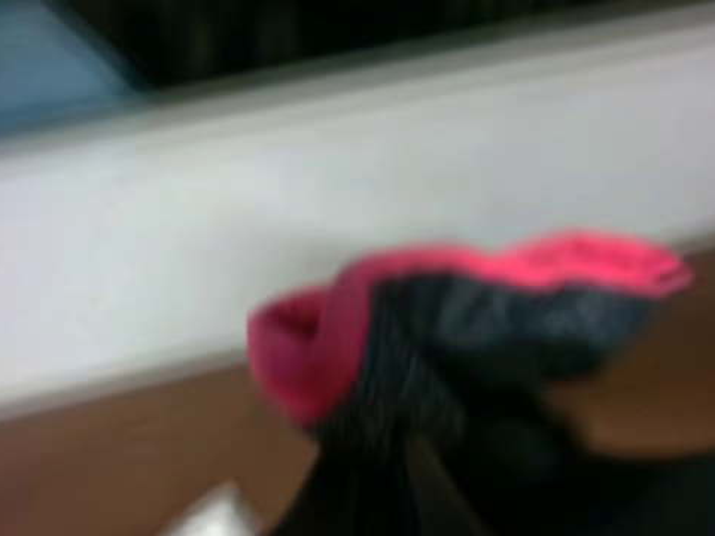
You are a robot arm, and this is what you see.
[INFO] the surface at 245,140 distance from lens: 52 cm
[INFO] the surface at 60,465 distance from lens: 66 cm
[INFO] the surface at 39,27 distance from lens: 49 cm
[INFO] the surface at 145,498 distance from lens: 62 cm
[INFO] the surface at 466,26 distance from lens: 55 cm
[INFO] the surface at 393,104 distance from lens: 52 cm
